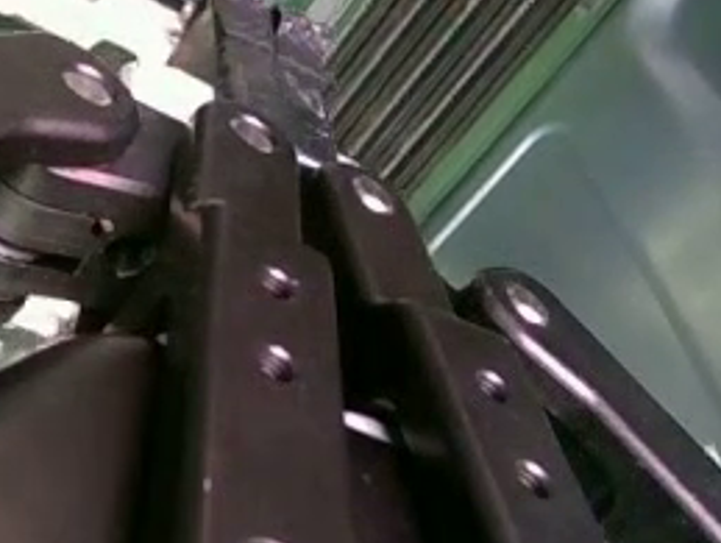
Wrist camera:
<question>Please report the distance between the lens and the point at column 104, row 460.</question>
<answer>7.6 centimeters</answer>
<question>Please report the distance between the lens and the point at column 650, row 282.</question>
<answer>21.4 centimeters</answer>
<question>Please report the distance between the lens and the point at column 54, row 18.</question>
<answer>22.7 centimeters</answer>
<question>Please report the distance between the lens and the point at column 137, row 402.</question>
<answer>8.2 centimeters</answer>
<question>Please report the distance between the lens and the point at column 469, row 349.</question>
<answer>10.2 centimeters</answer>
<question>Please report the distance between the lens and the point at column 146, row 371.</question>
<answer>8.6 centimeters</answer>
